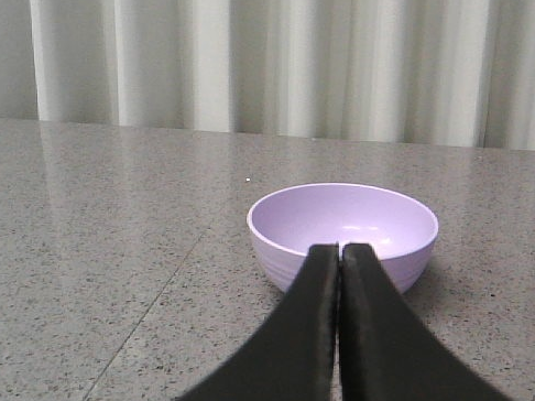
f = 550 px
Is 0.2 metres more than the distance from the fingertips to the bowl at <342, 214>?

nope

